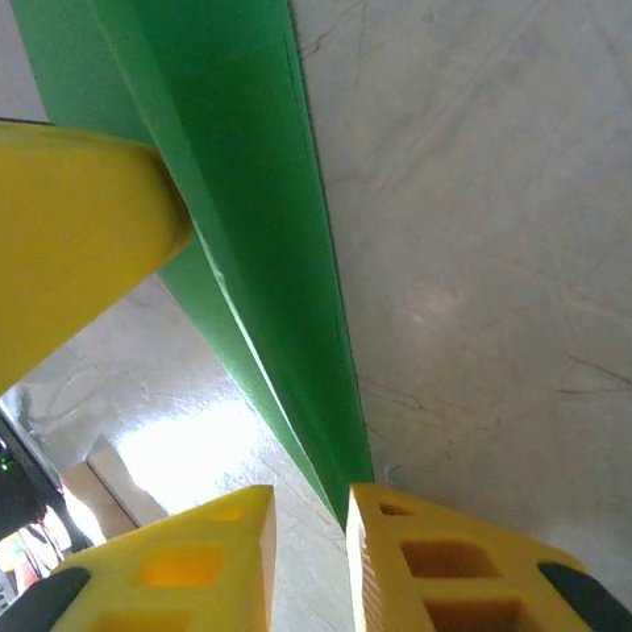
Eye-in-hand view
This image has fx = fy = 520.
[request] Please report the left/right offset of the green paper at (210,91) from the gripper.
[reply] left 0.016 metres
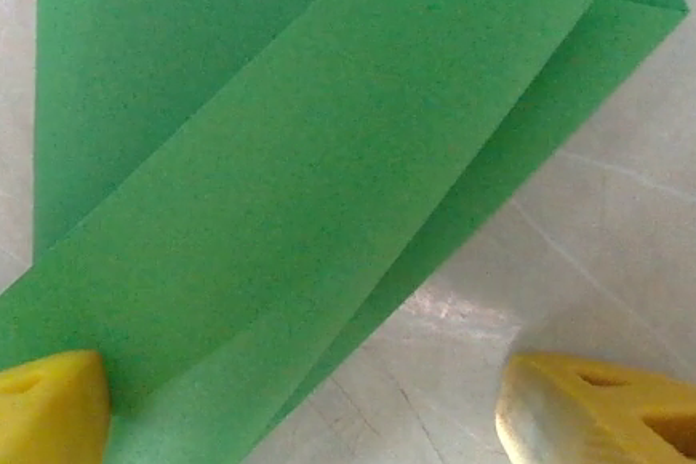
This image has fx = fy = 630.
[request] Please report the left/right offset of the green paper at (231,256) from the gripper.
[reply] left 0.010 metres
